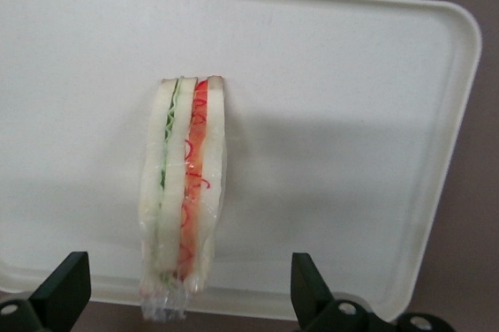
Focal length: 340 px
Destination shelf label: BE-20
**The tray seen at column 358, row 108 on the left side of the tool? Reply YES or NO.**
NO.

**Give the along-axis distance from the fingertip plane to the tray seen at column 358, row 108. In mm, please.**
106

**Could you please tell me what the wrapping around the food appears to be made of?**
It appears to be made of clear plastic.

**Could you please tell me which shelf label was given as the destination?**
Shelf label BE-20

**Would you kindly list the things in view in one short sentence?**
A wrapped sandwich, a white tray, a brownish surface and two black gripper fingers are in view.

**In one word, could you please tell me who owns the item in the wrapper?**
Unknown

